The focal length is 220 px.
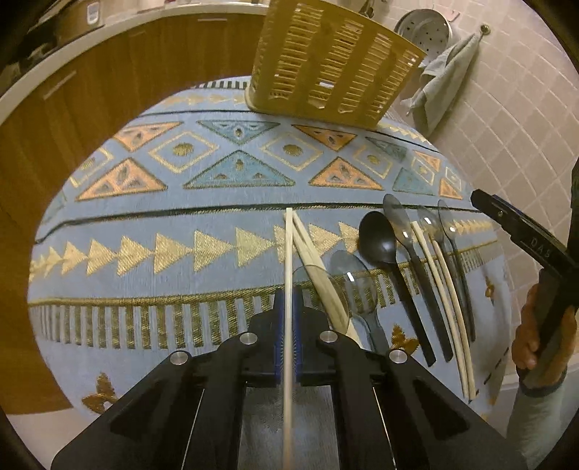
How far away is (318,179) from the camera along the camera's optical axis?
7.54 inches

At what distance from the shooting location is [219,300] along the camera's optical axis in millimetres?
123

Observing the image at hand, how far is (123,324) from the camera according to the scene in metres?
0.10

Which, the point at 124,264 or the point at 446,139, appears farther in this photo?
the point at 446,139

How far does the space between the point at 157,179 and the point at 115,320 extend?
10.8 cm

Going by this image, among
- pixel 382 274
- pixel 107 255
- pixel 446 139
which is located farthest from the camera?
pixel 446 139

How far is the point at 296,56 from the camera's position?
16.2cm

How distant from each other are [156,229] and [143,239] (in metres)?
0.01

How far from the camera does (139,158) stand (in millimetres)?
151

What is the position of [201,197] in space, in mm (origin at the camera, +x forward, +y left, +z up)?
(151, 64, 31)

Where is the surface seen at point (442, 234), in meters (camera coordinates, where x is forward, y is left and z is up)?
(0.214, -0.177, 0.006)

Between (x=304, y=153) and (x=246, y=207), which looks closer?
(x=246, y=207)

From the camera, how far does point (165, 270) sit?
0.397ft

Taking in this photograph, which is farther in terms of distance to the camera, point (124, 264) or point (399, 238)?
point (399, 238)

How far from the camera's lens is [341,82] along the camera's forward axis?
19.4 cm

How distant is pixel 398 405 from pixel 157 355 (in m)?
0.12

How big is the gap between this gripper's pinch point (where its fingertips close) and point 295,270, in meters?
0.02

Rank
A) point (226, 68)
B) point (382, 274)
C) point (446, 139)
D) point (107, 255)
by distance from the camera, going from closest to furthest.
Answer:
point (107, 255)
point (382, 274)
point (446, 139)
point (226, 68)

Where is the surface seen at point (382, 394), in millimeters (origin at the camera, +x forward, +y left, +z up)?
(58, -32, -54)

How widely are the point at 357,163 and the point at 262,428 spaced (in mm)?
246

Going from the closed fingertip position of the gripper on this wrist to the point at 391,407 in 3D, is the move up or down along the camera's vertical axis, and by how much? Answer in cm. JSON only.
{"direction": "down", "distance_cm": 1.8}

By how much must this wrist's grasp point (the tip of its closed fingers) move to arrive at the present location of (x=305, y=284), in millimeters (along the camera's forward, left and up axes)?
(12, -11, 5)

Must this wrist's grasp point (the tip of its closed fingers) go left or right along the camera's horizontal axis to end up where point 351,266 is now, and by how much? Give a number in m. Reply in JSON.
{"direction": "right", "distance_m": 0.046}

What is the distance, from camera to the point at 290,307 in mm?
106

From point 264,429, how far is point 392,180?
0.852 ft

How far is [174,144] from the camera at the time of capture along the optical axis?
0.548 feet

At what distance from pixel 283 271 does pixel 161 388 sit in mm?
105
